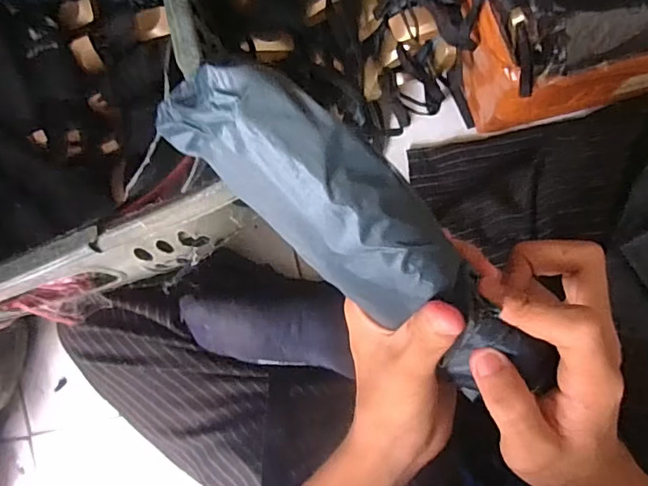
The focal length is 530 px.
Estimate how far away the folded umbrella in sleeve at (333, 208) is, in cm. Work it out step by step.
Edge pixels: (194, 76), (548, 390)
Physical size ≈ 20.1 cm
Size in pixels = √((548 - 194)² + (390 - 76)²) = 473 px
Distance = focal length · physical size / size in pixels = 530 · 20.1 / 473 = 22.5 cm
